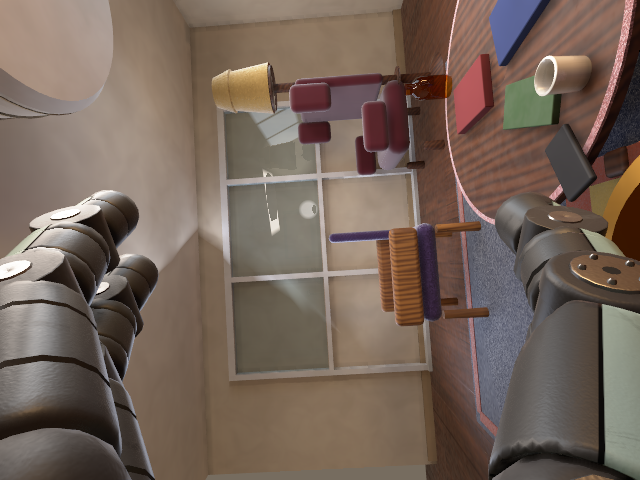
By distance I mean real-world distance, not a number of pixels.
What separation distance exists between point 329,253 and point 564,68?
3522mm

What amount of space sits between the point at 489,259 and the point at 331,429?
2.932 m

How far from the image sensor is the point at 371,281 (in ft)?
13.838

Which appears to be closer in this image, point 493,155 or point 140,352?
point 493,155

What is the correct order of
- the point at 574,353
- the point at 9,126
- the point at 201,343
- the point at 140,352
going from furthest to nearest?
the point at 201,343 > the point at 140,352 > the point at 9,126 > the point at 574,353

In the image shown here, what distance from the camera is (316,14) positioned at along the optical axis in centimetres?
438.4

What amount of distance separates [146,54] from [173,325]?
8.563 feet

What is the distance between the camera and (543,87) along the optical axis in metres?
0.877

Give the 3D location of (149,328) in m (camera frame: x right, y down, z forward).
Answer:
(-1.477, 0.766, 3.040)

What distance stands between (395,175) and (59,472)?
442.7cm

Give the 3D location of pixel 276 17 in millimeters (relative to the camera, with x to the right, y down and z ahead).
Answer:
(-544, -2785, 4393)

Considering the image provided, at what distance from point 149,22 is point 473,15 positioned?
10.706ft

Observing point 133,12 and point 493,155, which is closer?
point 493,155

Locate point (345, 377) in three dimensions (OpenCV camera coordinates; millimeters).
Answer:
(302, 1629, 4159)

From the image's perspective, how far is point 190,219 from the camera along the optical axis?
4.104 m

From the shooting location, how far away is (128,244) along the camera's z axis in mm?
2804

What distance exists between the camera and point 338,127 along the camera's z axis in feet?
14.252

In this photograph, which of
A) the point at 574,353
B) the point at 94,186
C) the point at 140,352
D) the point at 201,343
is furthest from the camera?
the point at 201,343

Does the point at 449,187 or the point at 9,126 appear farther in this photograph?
the point at 449,187

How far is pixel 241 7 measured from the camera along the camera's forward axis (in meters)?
4.186

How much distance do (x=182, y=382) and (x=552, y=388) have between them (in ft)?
13.462

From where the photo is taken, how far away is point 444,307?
3.418 meters

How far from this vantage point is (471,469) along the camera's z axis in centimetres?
297.6
